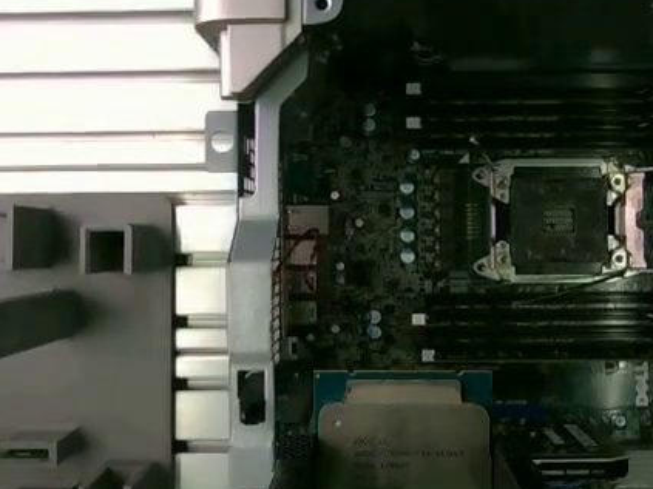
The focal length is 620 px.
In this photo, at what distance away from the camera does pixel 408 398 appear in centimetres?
15.3

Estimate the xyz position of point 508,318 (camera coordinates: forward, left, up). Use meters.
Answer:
(0.365, -0.110, -0.044)

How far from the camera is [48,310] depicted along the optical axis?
0.372 meters

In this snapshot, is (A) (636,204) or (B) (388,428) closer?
(B) (388,428)

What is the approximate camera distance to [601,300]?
1.182ft

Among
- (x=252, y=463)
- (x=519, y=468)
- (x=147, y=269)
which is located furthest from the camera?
(x=147, y=269)

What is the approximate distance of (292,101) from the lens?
24.9 cm

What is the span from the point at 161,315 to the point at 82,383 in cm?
6.6

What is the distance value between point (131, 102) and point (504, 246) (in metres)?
0.254

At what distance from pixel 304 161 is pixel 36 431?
24.0 centimetres

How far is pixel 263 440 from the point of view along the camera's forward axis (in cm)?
22.6

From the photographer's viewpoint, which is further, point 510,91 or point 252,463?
point 510,91

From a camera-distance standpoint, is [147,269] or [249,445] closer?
[249,445]

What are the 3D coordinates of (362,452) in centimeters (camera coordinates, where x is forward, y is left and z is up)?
(15.2, -0.9, -5.1)

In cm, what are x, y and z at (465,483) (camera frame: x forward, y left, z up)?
(15.0, -3.4, -5.9)

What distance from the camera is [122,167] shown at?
0.404 meters

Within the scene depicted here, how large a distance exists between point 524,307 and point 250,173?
0.667 feet

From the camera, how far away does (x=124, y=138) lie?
0.403m

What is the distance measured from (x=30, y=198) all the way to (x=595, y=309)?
14.25 inches

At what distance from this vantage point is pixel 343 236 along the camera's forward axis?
14.67 inches

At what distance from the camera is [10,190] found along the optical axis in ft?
1.342

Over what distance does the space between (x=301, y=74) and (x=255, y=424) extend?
13.3cm

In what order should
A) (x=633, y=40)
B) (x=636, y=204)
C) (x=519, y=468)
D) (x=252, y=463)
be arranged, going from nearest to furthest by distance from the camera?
(x=519, y=468) < (x=252, y=463) < (x=633, y=40) < (x=636, y=204)
